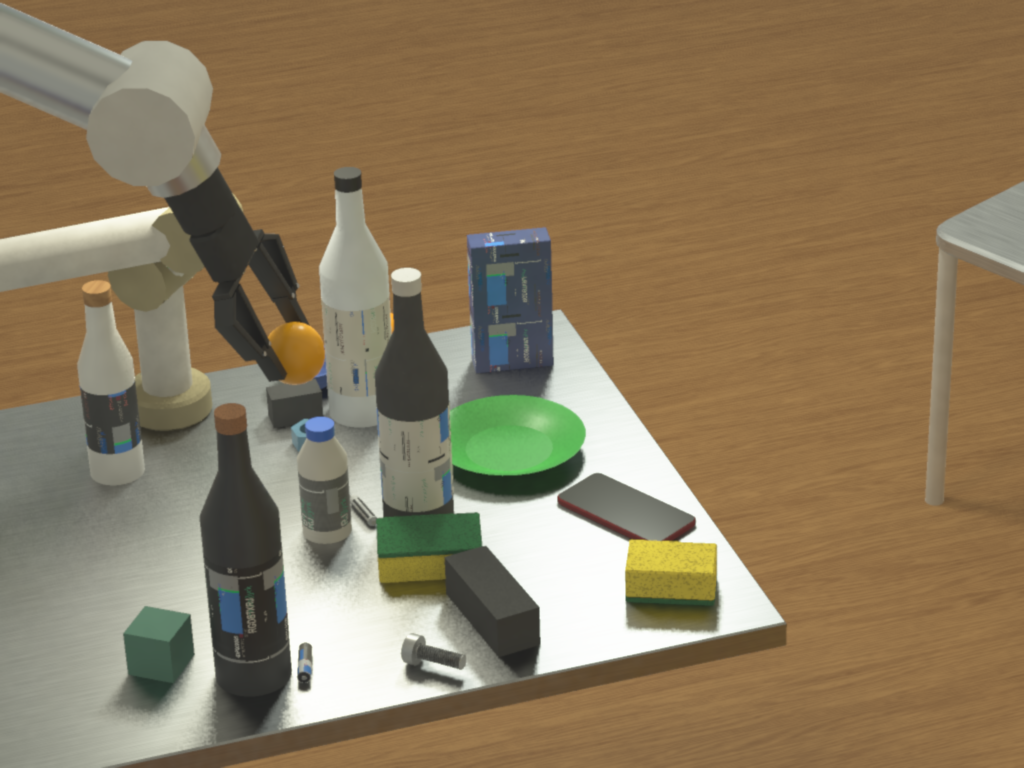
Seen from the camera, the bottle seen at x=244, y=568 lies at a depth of 2.63 m.
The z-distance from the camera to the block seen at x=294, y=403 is 3.14 m.
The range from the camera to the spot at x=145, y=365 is 3.14 m.
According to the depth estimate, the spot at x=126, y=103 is 2.51 m from the camera.
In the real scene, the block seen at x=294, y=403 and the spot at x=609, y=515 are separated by 0.41 m, point to point.
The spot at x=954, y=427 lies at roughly 4.41 m from the camera.
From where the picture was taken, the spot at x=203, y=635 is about 2.80 m away.
